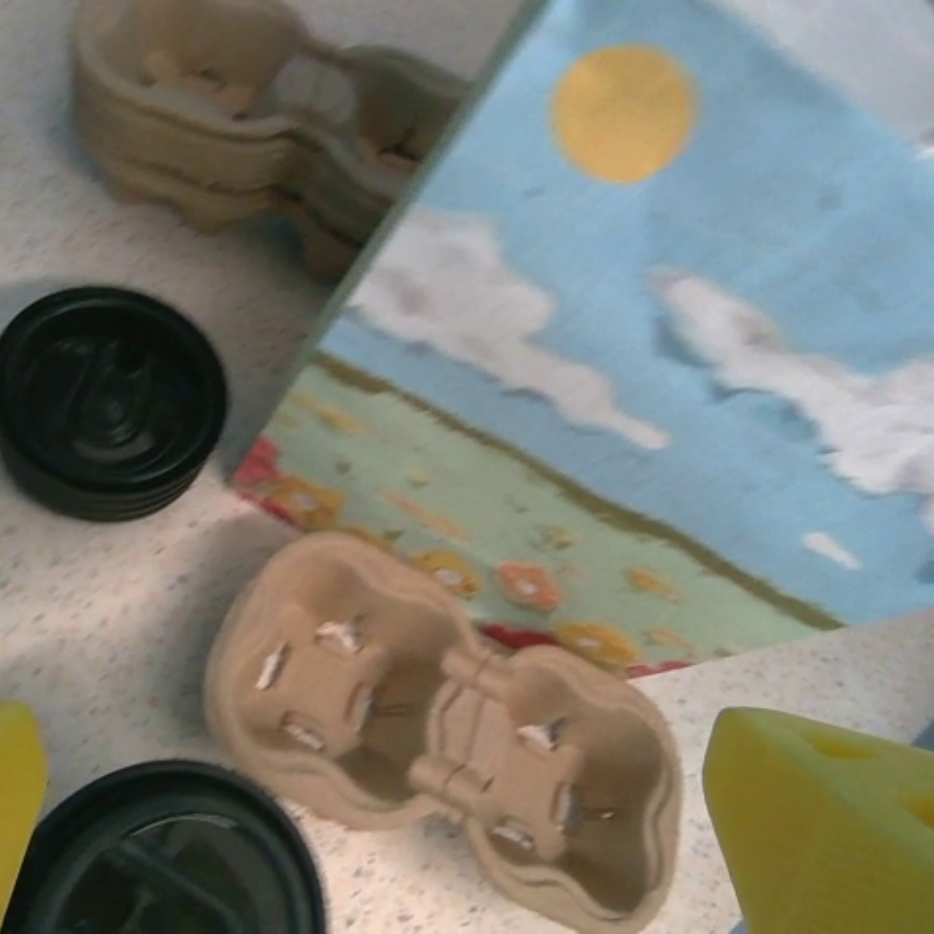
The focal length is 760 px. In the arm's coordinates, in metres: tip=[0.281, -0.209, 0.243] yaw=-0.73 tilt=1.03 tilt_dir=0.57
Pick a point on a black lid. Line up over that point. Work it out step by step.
Black lid: pixel (109, 394)
Spot straight below the gripper: (172, 809)
Gap right in the image ≈ -0.034 m
Gap up in the image ≈ 0.156 m
Image right, in the arm's axes = (cos(yaw), sin(yaw)) = (cos(-0.73), sin(-0.73)) = (0.745, -0.667)
Image up, in the arm's axes = (-sin(yaw), cos(yaw)) = (0.667, 0.745)
Move = gap right × image right + gap up × image up = -0.034 × (0.745, -0.667) + 0.156 × (0.667, 0.745) = (0.079, 0.139) m
Target = tip + move = (0.281, -0.209) + (0.079, 0.139) = (0.360, -0.070) m
Distance to move = √(0.079² + 0.139²) = 0.160 m
Lined up to begin with (within 0.02 m)? 0.160 ≥ 0.02, so no
